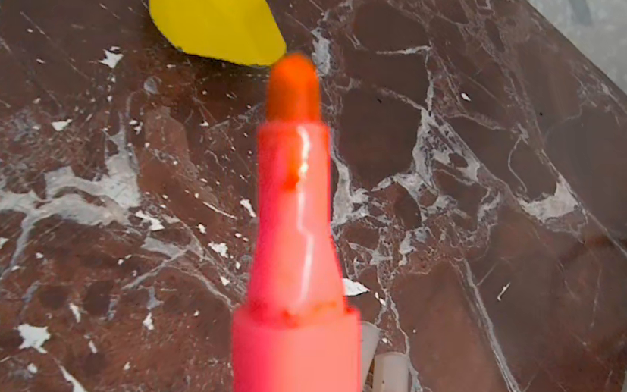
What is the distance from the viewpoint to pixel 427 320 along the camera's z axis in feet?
0.837

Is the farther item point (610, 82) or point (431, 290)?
point (610, 82)

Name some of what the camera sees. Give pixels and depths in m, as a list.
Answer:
- red-pink pen (294, 374): 0.050 m

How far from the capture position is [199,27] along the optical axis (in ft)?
0.932

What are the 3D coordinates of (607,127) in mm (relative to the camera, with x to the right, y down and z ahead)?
(249, -51, 454)

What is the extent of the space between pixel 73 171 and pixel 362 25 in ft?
0.767

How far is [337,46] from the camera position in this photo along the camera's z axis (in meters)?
0.354

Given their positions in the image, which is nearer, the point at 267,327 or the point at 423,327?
the point at 267,327

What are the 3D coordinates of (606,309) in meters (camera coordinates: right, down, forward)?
(0.183, 0.068, 0.319)

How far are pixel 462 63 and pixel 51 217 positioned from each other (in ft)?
1.040

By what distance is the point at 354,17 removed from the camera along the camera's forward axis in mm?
382

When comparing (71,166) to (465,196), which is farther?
(465,196)

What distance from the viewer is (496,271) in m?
0.297

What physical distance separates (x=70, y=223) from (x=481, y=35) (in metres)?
0.362

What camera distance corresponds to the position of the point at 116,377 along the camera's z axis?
17.9 cm

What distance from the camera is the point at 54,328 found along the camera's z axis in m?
0.180

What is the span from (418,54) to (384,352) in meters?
0.230

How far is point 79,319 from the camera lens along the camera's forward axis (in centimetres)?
18.6
